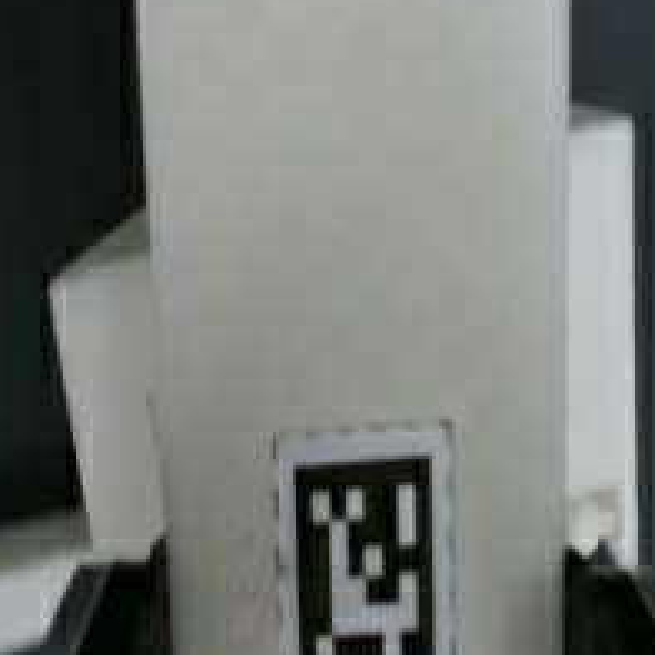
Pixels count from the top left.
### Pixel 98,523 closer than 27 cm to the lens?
Yes.

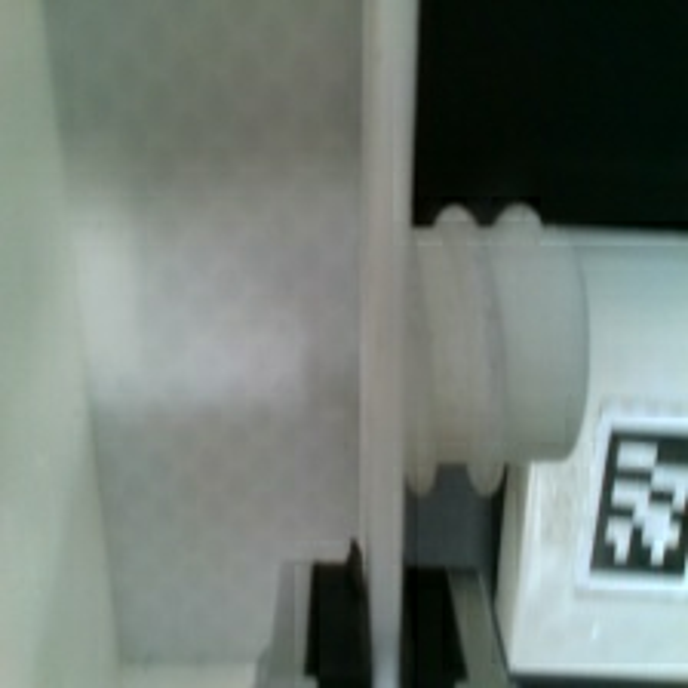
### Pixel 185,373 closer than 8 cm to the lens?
No.

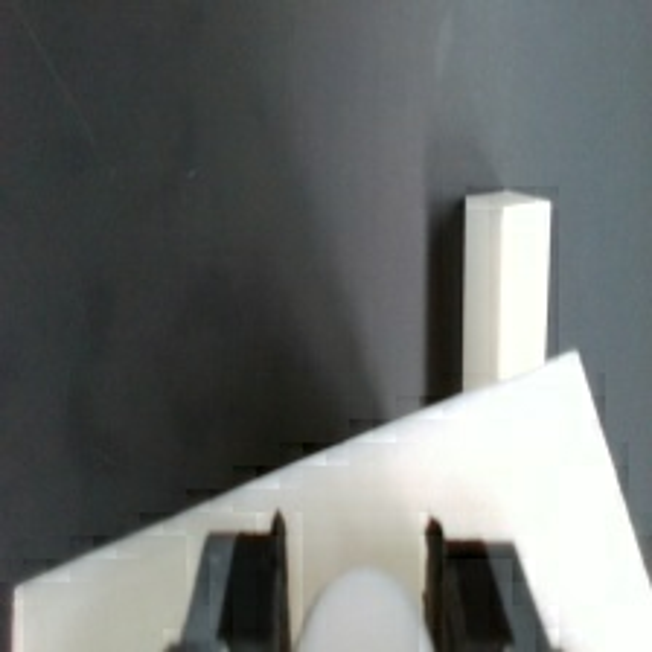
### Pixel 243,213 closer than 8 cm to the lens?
No.

